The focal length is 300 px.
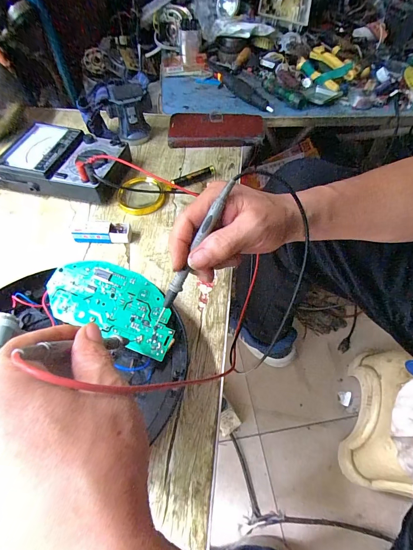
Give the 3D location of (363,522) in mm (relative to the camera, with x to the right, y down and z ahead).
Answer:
(318, 501, 610)

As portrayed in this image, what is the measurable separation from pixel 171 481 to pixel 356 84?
77.8 centimetres

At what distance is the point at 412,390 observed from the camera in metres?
0.480

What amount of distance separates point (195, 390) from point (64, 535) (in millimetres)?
200

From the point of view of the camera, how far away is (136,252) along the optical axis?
39.5 centimetres

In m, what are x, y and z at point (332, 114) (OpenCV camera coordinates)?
(0.259, -0.330, 0.619)

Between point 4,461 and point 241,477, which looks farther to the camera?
point 241,477

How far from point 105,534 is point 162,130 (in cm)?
56.0

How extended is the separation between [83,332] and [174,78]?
2.200ft

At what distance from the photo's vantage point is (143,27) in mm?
753

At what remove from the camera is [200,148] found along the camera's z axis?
515 mm

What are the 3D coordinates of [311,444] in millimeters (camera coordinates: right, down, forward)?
(240, 388, 691)

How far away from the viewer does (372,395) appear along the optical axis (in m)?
0.629

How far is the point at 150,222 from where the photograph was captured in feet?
1.384

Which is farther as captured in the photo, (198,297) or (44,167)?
(44,167)

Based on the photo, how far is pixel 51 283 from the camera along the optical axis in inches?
12.50

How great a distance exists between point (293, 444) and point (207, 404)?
51.5 cm

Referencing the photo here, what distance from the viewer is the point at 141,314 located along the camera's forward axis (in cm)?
30.7

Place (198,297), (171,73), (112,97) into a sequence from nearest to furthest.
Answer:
(198,297) < (112,97) < (171,73)

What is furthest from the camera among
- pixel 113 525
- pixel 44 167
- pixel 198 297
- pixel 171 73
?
pixel 171 73

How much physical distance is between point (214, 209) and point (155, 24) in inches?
27.71

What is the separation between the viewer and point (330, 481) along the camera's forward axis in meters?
0.653

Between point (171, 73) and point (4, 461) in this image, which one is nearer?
point (4, 461)
